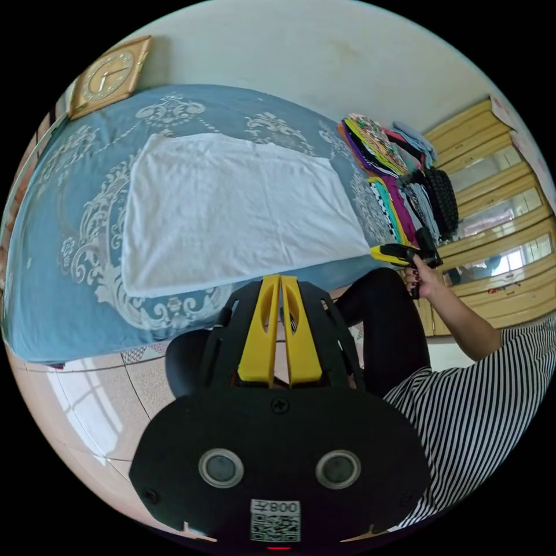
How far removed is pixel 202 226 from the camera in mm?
422

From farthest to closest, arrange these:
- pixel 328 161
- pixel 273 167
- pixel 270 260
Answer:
pixel 328 161 > pixel 273 167 > pixel 270 260

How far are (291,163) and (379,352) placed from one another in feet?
3.081

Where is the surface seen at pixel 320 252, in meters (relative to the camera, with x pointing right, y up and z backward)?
(0.149, 0.111, -0.575)

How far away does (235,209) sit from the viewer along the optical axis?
1.585 feet

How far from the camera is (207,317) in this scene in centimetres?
39.3

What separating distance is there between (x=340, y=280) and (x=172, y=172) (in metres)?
0.753

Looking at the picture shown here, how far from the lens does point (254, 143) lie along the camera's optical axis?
58.3 cm

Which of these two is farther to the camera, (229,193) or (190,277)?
(229,193)

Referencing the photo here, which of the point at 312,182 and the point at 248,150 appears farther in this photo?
the point at 312,182

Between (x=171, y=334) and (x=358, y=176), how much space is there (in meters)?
1.390

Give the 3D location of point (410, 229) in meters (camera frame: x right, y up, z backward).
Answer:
(0.926, 0.379, -0.891)

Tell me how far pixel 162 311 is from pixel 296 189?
2.135ft

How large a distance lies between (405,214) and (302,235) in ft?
3.163

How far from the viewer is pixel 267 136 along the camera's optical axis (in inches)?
25.65

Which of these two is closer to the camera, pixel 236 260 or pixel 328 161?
pixel 236 260

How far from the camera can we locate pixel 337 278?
0.629 metres

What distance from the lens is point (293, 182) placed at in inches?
24.60

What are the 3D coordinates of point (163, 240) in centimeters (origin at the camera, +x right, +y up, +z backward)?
(-31.7, 11.5, -36.5)

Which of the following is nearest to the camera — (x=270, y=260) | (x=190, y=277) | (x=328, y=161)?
(x=190, y=277)

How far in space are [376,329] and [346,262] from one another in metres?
0.332

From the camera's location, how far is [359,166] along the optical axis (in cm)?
103.0

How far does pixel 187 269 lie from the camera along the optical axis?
383 mm
